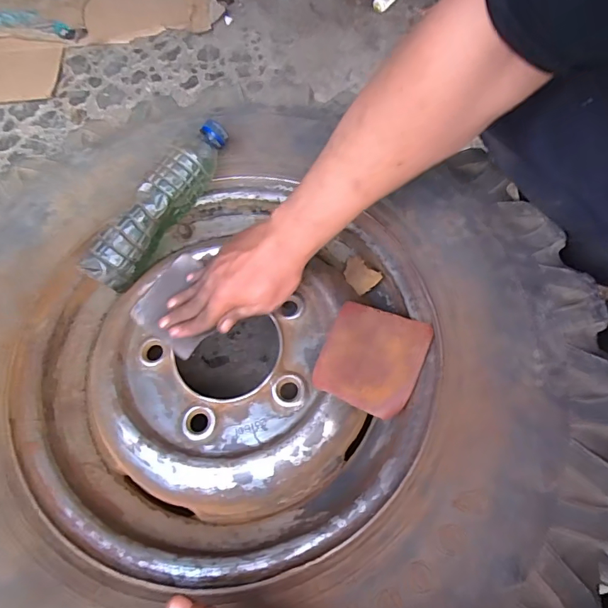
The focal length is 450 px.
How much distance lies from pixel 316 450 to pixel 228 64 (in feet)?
2.656

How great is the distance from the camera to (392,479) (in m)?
0.407

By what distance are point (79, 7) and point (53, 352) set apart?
2.697 feet

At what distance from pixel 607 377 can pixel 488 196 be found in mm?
220

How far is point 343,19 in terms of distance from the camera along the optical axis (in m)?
0.980

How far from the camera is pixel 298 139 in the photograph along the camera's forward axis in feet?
1.853

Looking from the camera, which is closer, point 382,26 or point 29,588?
point 29,588

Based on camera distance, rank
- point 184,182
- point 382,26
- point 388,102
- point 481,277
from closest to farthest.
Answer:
point 388,102 < point 481,277 < point 184,182 < point 382,26

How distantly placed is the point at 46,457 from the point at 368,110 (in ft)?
1.408

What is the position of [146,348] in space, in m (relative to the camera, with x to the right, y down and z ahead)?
(-0.173, 0.049, 0.498)

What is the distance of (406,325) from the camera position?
1.548 ft

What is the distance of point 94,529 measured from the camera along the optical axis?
1.321 ft

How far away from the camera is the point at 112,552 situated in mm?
391

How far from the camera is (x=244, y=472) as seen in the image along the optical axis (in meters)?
0.421

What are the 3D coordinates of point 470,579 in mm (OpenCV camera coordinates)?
(124, 204, 335)

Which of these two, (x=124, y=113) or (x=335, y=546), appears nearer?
(x=335, y=546)

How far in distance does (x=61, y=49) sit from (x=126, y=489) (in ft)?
2.921

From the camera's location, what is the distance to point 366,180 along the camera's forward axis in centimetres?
37.3

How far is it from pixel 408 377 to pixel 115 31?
0.937 m

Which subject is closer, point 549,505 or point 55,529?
point 549,505

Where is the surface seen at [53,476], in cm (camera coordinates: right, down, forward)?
(-23.7, 16.2, 42.6)

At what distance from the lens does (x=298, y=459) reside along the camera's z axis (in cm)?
42.7

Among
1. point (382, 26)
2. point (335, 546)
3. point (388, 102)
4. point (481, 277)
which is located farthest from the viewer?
point (382, 26)
